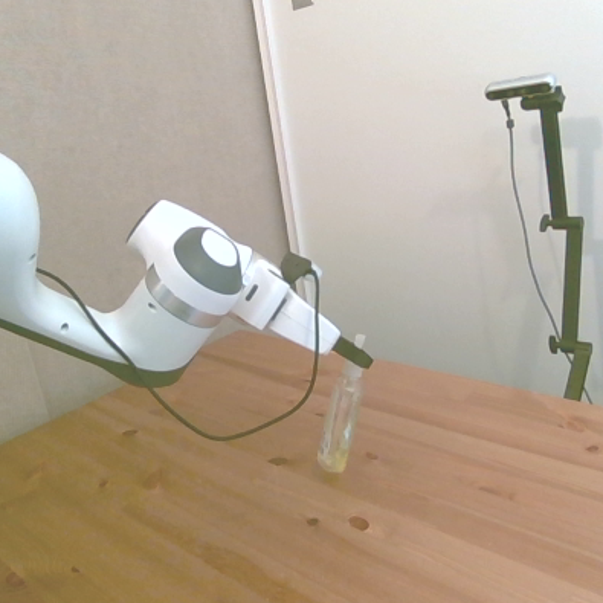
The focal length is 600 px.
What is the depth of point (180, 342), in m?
0.632
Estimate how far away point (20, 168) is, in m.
0.490
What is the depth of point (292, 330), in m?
0.689
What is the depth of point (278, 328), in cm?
68.9
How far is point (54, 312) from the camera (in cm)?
56.7
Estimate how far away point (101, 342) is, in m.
0.606
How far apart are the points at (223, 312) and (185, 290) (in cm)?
5.5
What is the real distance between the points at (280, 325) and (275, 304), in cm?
2.5
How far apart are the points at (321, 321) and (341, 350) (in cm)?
11.0
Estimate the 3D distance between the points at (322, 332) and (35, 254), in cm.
31.7
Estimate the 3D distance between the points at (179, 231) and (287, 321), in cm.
15.7
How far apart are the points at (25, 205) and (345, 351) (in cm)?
44.2
